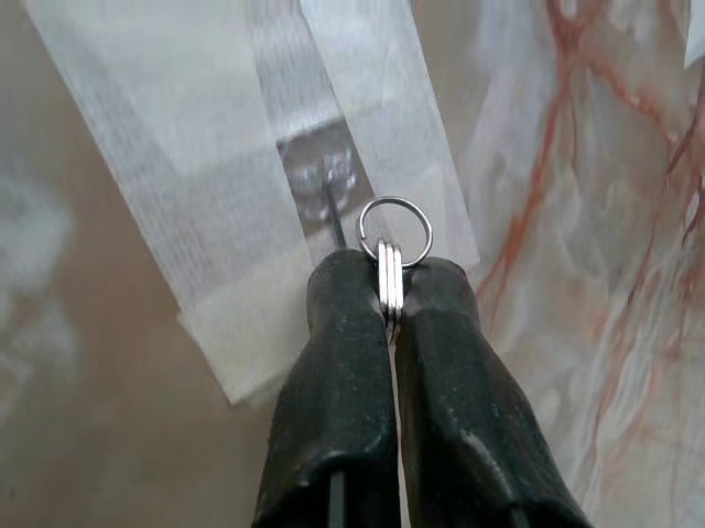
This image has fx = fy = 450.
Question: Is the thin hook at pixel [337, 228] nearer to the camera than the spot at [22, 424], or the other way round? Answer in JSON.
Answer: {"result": "spot at [22, 424]"}

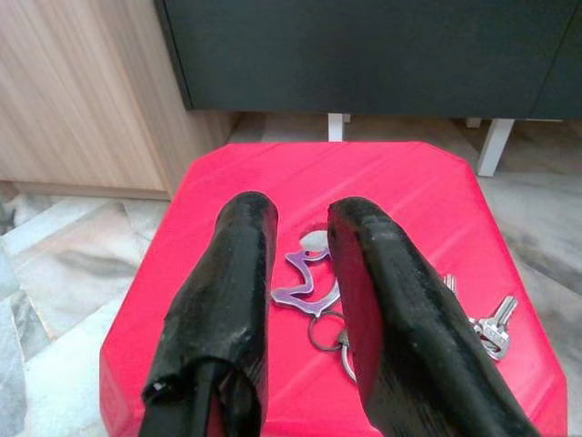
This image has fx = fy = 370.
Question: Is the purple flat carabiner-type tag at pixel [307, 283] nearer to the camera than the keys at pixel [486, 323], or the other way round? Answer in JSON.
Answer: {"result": "keys"}

